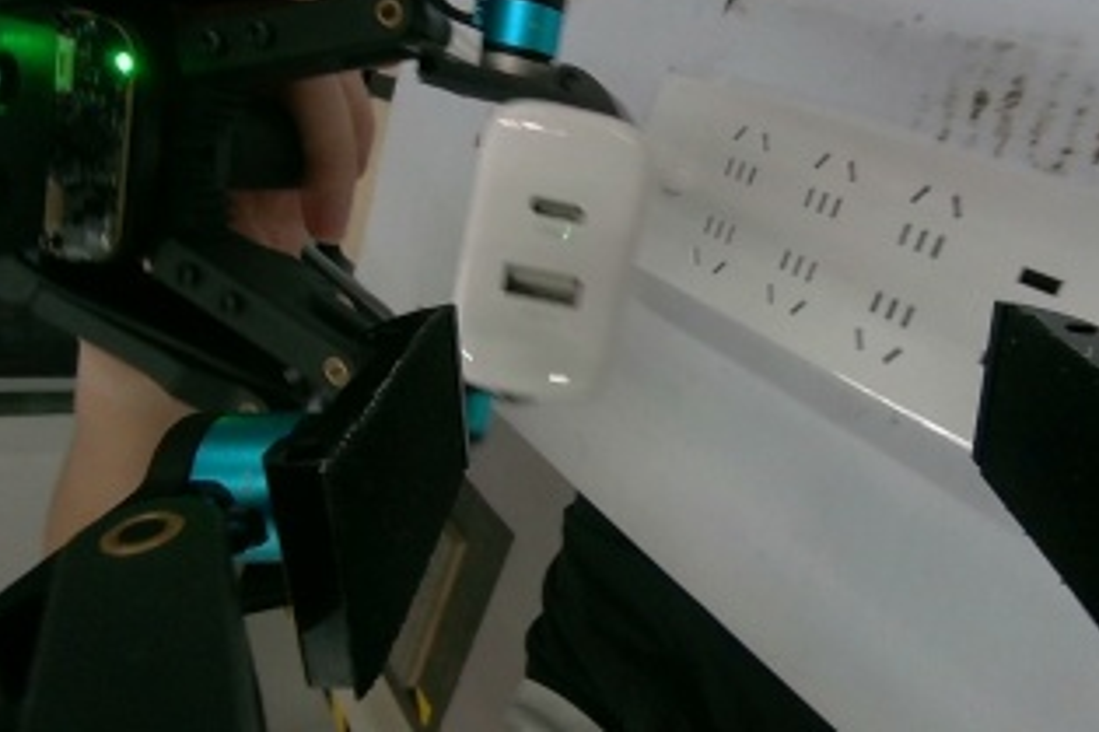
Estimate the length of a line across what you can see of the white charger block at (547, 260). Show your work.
Actual span ≈ 5.7 cm
Edge pixels: (525, 397), (573, 111)
Span in the image = √((573 − 525)² + (397 − 111)²) = 290 px
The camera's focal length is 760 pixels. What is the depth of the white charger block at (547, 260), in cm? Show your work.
Distance = focal length × actual span ÷ span in the image = 760 × 5.7 ÷ 290 = 14.9 cm
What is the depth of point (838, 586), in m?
0.300
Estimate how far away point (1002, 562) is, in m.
0.258
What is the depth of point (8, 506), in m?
1.812
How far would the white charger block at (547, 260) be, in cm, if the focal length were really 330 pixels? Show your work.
Distance = focal length × actual span ÷ span in the image = 330 × 5.7 ÷ 290 = 6.5 cm
